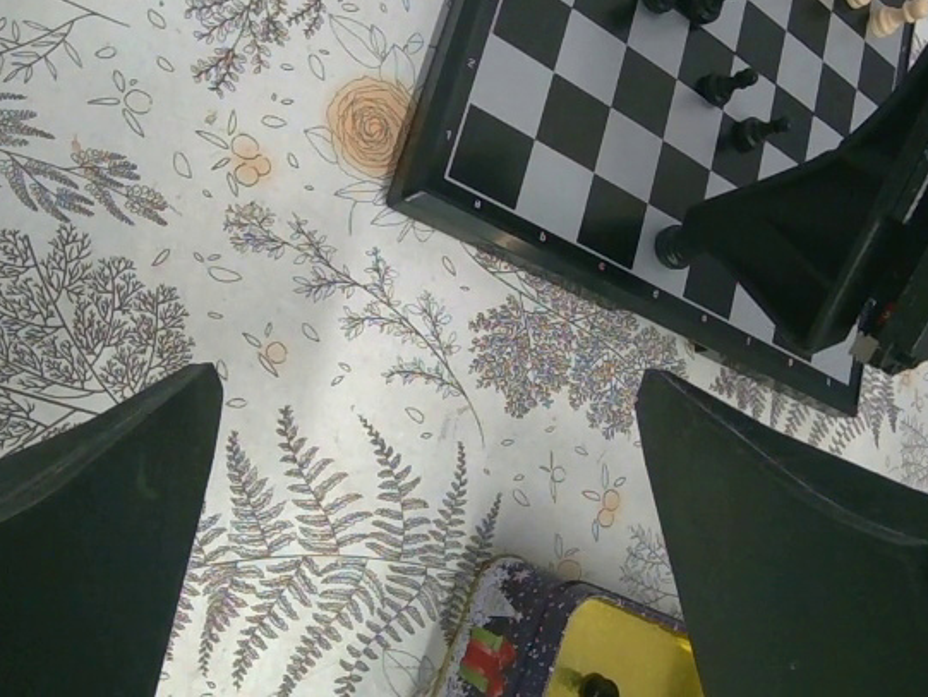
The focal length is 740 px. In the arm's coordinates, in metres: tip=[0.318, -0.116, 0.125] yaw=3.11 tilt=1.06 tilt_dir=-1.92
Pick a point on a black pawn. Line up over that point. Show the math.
Black pawn: pixel (750, 134)
Spot straight below the gripper: (267, 380)
Offset right in the picture ≈ 0.223 m
Offset up in the picture ≈ 0.116 m
Picture right, in the arm's axes = (cos(yaw), sin(yaw)) = (cos(3.11), sin(3.11)) = (-1.000, 0.032)
Picture up, in the arm's axes = (-sin(yaw), cos(yaw)) = (-0.032, -1.000)
Move = offset right × picture right + offset up × picture up = 0.223 × (-1.000, 0.032) + 0.116 × (-0.032, -1.000) = (-0.227, -0.109) m
New position = tip + move = (0.318, -0.116) + (-0.227, -0.109) = (0.091, -0.225) m
Length of the move = √((-0.227)² + (-0.109)²) = 0.252 m
Already lined up (within 0.02 m)? 0.252 ≥ 0.02, so no
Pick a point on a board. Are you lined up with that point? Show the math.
Board: pixel (563, 157)
Spot straight below the gripper: (267, 380)
Offset right in the picture ≈ 0.115 m
Offset up in the picture ≈ 0.091 m
Picture right, in the arm's axes = (cos(yaw), sin(yaw)) = (cos(3.11), sin(3.11)) = (-1.000, 0.032)
Picture up, in the arm's axes = (-sin(yaw), cos(yaw)) = (-0.032, -1.000)
Move = offset right × picture right + offset up × picture up = 0.115 × (-1.000, 0.032) + 0.091 × (-0.032, -1.000) = (-0.118, -0.087) m
New position = tip + move = (0.318, -0.116) + (-0.118, -0.087) = (0.200, -0.203) m
Length of the move = √((-0.118)² + (-0.087)²) = 0.147 m
Lined up (within 0.02 m)? 0.147 ≥ 0.02, so no
